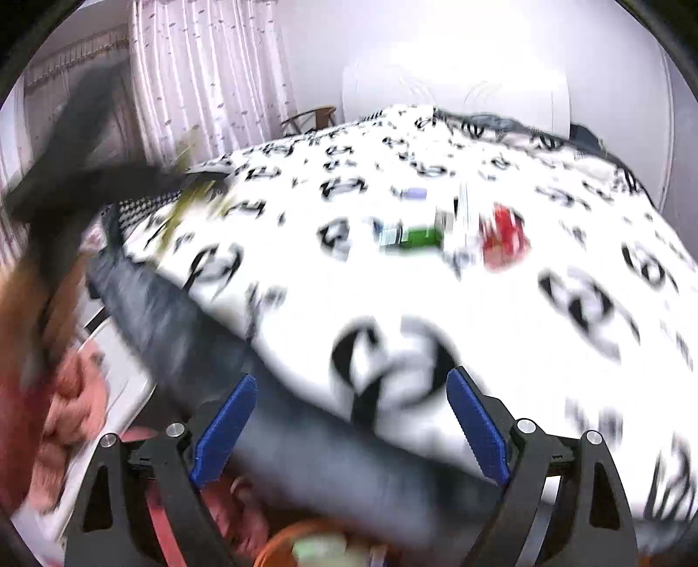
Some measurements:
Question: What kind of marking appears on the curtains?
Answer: The curtains bear small, scattered dark motifs on a pale pinkish background.

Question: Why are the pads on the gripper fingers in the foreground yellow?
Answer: The pads on the gripper fingers are not yellow; they are blue.

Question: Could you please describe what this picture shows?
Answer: The picture shows a blurred, wide-angle view of a bed with a patterned cover and several small items lying on it, with gripper fingers in the foreground and curtains in the background.

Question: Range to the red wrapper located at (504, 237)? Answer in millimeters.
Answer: Around 225 mm.

